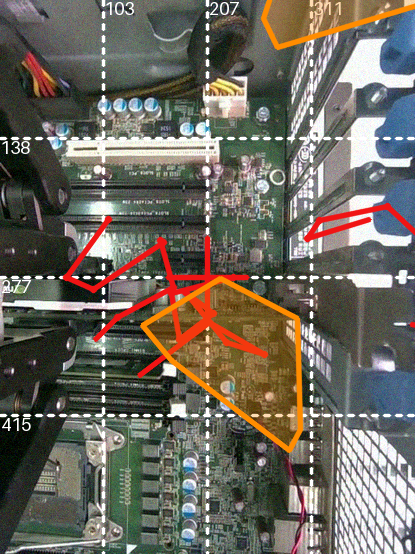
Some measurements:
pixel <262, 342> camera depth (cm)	19.7
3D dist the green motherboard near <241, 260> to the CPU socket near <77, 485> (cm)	16.7
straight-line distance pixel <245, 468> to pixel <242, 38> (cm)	22.2
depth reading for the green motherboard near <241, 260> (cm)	19.8
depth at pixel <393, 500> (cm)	10.2
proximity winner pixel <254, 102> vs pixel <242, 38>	pixel <242, 38>
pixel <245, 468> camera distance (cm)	19.7
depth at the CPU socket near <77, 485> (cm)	20.3
